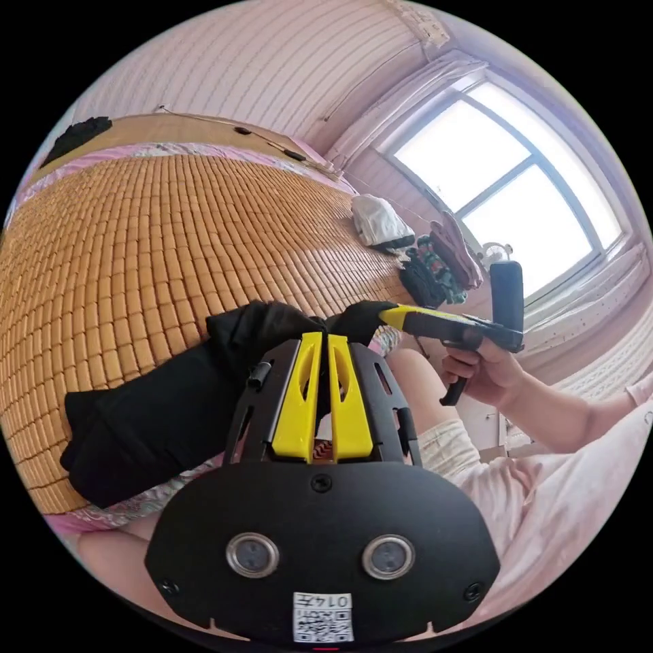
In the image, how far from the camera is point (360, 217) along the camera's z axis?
0.737 m

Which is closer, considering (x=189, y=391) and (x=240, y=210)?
(x=189, y=391)

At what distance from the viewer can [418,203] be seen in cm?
141.5

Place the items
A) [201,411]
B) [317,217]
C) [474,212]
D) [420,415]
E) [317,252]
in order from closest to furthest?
[201,411] → [420,415] → [317,252] → [317,217] → [474,212]

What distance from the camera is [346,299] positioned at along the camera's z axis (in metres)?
0.492

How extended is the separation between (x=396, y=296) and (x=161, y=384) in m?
0.732

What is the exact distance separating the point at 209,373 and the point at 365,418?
0.226 metres

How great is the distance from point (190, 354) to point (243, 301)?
129 mm

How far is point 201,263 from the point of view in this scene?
0.929ft

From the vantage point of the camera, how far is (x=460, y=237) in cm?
63.5

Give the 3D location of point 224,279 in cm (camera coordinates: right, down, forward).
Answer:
(-18.4, -9.5, 29.9)

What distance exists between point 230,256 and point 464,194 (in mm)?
2067

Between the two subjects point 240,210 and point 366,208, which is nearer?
point 240,210

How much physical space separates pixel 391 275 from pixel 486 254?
1259 millimetres

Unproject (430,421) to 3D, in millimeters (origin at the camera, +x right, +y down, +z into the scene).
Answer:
(196, 169, 318)

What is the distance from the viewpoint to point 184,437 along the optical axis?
17.0 centimetres

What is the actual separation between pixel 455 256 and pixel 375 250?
0.354 meters

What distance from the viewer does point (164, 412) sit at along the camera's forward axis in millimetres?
165

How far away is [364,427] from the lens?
0.068 meters

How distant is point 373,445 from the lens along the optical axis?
6.3cm

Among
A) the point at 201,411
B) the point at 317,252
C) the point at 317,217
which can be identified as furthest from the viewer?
the point at 317,217

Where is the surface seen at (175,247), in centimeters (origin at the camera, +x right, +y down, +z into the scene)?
(-28.2, -15.8, 26.1)

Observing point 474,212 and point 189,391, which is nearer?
point 189,391
